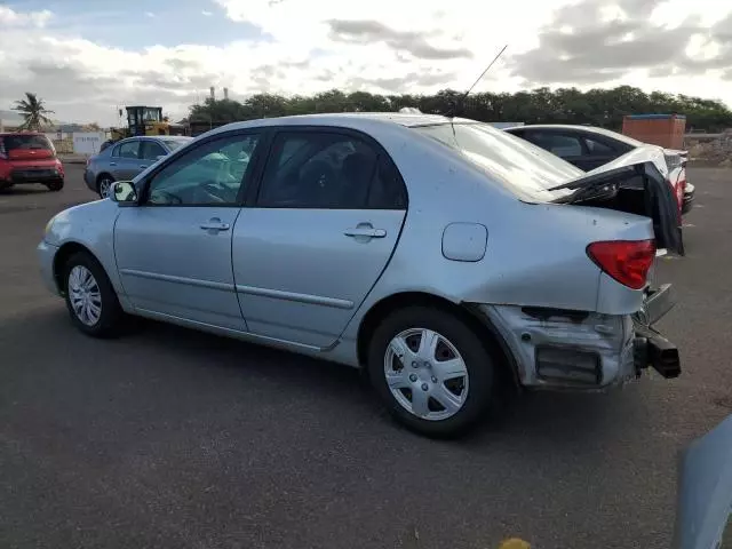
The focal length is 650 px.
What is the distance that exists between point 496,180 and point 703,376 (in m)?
2.06

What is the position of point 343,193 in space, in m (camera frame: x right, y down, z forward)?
(-0.12, -0.45, 3.61)

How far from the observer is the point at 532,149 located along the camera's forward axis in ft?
14.1

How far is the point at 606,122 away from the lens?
133 ft

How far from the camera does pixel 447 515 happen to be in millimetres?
2730

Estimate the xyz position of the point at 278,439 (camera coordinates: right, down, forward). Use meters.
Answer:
(-0.46, 0.86, 3.39)

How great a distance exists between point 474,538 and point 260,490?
38.3 inches

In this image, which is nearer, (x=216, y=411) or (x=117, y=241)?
(x=216, y=411)

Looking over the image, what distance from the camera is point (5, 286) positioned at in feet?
22.4

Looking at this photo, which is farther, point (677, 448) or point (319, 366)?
point (319, 366)

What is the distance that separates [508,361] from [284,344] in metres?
1.40

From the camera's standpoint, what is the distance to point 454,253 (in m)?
3.15

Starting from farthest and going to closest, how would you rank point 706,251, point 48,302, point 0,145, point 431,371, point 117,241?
point 0,145 > point 706,251 > point 48,302 > point 117,241 > point 431,371

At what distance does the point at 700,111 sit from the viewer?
5078 centimetres

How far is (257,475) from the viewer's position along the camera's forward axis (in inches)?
120

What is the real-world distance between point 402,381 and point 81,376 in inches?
87.9

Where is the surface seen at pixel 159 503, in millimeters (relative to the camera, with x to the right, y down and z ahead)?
(-901, 1000, 2842)

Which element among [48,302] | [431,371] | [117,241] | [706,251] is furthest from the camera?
[706,251]

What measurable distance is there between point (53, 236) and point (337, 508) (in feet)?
11.8

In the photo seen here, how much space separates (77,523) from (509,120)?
3827cm

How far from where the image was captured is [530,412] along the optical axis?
3.68 metres

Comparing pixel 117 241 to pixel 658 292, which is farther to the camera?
pixel 117 241

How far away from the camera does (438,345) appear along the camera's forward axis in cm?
328
